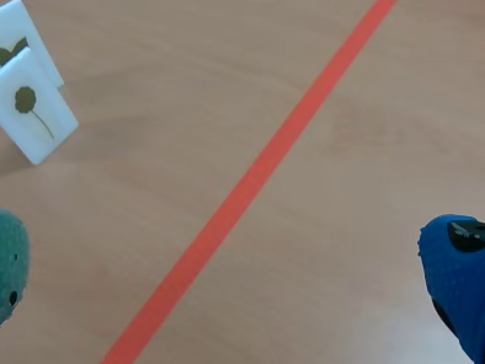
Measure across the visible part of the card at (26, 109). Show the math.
True size: about 5.7 cm
Endpoints: (4, 129), (54, 86)
Size in the image = sqrt((54 - 4)^2 + (129 - 86)^2) = 66 px
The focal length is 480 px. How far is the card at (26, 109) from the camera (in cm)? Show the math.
Distance from the camera = focal length * true size / size in the image = 480 * 5.7 / 66 = 41.5 cm
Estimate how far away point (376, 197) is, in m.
0.383
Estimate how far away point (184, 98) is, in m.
0.466
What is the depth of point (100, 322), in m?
0.340
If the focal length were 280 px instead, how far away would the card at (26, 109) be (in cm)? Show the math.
Distance from the camera = focal length * true size / size in the image = 280 * 5.7 / 66 = 24.2 cm
